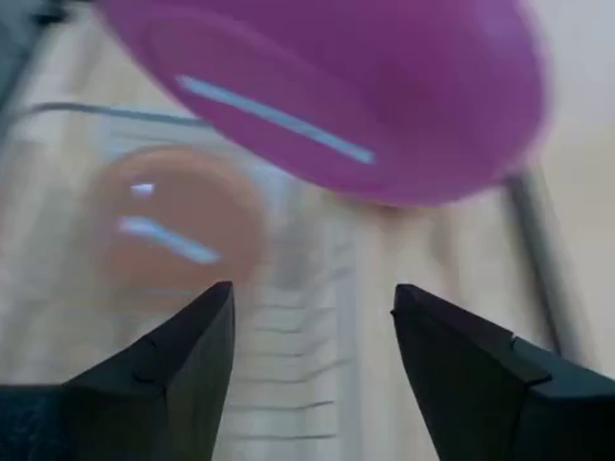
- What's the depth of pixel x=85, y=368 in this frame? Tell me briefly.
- Pixel x=85, y=368 lies at roughly 16.1 in from the camera.
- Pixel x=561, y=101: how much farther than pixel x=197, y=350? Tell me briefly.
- The range offset of pixel x=561, y=101 beyond pixel x=197, y=350 is 30.1 in.
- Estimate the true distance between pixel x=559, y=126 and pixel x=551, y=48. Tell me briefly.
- Measured point to point, pixel x=559, y=126 and pixel x=551, y=48 are 9.6 in apart.
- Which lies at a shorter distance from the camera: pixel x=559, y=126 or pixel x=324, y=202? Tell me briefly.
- From the camera's viewpoint, the closer of pixel x=559, y=126 and pixel x=324, y=202 is pixel x=324, y=202.
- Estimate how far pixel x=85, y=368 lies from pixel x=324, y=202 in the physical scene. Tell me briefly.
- The Euclidean distance from pixel x=324, y=202 to pixel x=85, y=368 measures 14.0 in.
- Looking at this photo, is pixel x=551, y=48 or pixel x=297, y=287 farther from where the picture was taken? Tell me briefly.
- Of pixel x=551, y=48 and pixel x=297, y=287, the one farther from the camera is pixel x=551, y=48.
